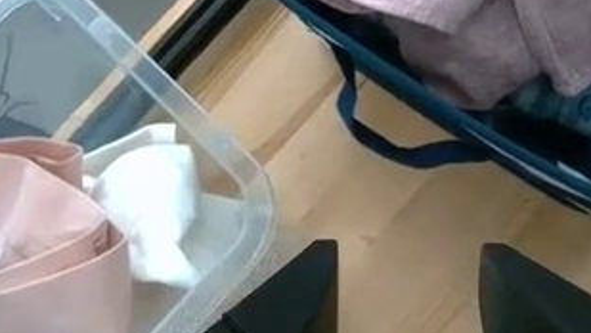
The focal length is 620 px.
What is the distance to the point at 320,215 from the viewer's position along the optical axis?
40.5cm

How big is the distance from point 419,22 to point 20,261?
0.22 m

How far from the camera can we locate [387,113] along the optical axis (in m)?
0.41

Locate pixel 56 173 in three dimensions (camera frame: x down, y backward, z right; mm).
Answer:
(3, -317, -117)

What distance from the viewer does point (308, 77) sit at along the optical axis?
0.43 meters

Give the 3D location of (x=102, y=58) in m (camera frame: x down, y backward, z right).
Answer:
(-0.064, -0.377, -0.113)

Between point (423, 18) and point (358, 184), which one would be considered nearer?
point (423, 18)

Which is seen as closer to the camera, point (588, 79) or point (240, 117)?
point (588, 79)

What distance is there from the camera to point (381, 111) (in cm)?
41.0

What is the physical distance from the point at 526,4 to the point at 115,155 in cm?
22.1

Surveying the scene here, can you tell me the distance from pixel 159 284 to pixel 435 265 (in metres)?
0.16

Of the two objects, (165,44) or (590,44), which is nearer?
(590,44)

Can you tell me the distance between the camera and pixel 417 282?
1.238 ft

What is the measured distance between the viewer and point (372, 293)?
384mm

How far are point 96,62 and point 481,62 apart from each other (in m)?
0.22

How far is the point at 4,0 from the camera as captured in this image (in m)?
0.32

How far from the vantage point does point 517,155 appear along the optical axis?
0.25 metres

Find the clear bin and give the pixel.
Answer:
(23, 73)
